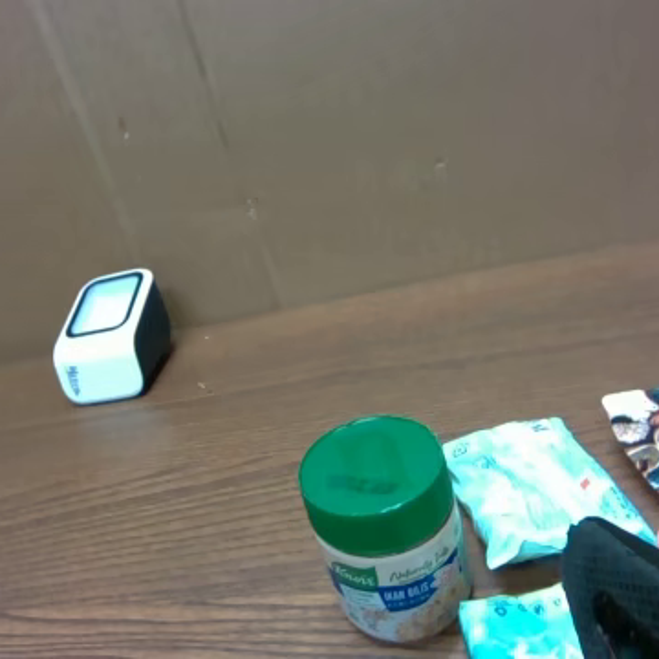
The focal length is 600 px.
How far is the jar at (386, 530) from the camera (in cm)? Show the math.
Physical size ≈ 6.1 cm
Edge pixels: (323, 551), (457, 507)
Size in the image = √((457 - 323)² + (551 - 507)²) = 141 px
Depth = focal length · physical size / size in the image = 600 · 6.1 / 141 = 26.0 cm
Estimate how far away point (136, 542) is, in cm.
38.8
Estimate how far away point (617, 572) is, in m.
0.081
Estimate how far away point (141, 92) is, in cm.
57.9
